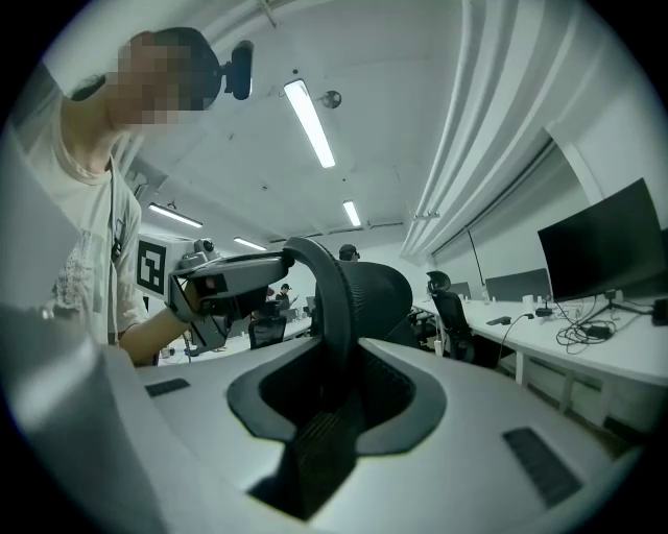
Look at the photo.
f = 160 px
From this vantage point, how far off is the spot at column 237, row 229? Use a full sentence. Seen from the camera, the spot at column 237, row 229 lies at a depth of 4.64 metres.
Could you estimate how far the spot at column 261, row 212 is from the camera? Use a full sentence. From the lens, the spot at column 261, row 212 is about 3.92 metres away.
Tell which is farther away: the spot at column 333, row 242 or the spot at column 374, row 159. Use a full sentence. Of the spot at column 333, row 242 and the spot at column 374, row 159, the more remote from the camera is the spot at column 333, row 242.
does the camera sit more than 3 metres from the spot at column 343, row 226 yes
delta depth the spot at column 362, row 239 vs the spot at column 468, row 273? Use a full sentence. Taking the spot at column 468, row 273 as the reference, the spot at column 362, row 239 is farther away by 3.02 metres.
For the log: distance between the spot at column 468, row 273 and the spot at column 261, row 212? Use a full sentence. A string stretched from the spot at column 468, row 273 to the spot at column 261, row 212 would measure 4.77 metres.
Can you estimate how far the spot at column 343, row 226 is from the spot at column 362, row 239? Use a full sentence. As the crow flies, the spot at column 362, row 239 to the spot at column 343, row 226 is 0.76 metres.
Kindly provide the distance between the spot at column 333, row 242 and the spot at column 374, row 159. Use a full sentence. The vector from the spot at column 333, row 242 to the spot at column 374, row 159 has a length of 3.28 metres.
